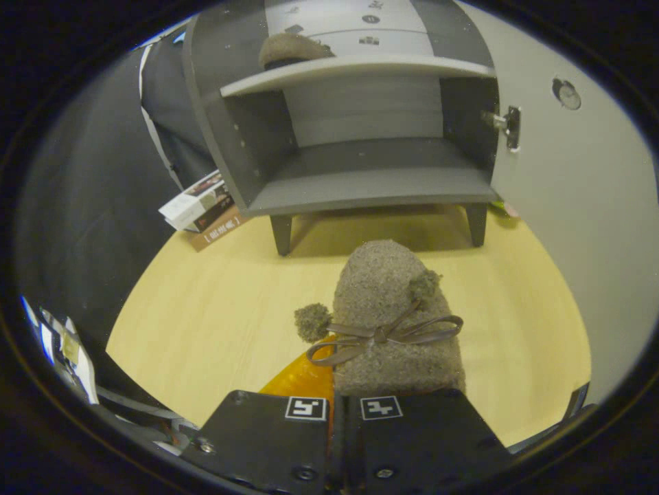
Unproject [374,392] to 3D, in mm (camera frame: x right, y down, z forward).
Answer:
(19, 73, 78)

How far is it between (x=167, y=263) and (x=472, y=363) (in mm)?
644

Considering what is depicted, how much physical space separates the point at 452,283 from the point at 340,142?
0.410 meters

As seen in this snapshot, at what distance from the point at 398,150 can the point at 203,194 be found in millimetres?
413

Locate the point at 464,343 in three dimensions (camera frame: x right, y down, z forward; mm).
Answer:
(151, 123, 199)

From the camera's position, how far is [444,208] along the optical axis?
1.347 ft

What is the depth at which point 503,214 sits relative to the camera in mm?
374

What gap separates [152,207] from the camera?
716 millimetres

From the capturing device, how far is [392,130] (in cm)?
42.9

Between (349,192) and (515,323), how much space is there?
28.6 cm

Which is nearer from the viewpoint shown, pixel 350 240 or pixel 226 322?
pixel 226 322

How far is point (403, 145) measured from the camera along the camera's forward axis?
1.267 feet

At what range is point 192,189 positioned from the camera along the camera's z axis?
1.612 feet

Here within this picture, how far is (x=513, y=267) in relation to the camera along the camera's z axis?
0.872ft

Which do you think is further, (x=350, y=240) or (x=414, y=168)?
(x=350, y=240)

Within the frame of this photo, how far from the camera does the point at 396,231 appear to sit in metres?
0.384

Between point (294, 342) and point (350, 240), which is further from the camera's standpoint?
point (350, 240)

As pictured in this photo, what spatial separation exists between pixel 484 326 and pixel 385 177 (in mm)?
255

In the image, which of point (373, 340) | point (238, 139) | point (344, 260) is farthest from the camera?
point (344, 260)

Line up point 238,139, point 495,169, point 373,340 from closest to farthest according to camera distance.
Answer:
1. point 373,340
2. point 495,169
3. point 238,139

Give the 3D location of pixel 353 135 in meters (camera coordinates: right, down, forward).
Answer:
(0.050, -0.296, 0.455)

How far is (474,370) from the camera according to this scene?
16.7 centimetres

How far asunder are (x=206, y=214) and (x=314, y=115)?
13.79 inches
